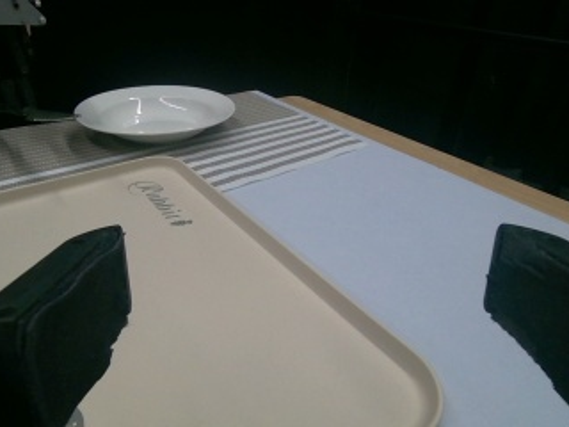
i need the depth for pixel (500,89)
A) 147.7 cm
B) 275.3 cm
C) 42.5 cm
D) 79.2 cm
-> A)
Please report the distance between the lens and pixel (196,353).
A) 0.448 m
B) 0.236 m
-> B)
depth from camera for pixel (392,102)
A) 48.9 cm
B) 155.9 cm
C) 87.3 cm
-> B)
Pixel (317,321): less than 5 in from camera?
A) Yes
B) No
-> B)
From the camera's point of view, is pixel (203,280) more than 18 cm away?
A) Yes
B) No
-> A)
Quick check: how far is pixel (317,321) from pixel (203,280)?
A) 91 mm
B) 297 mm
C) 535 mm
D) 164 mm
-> A)
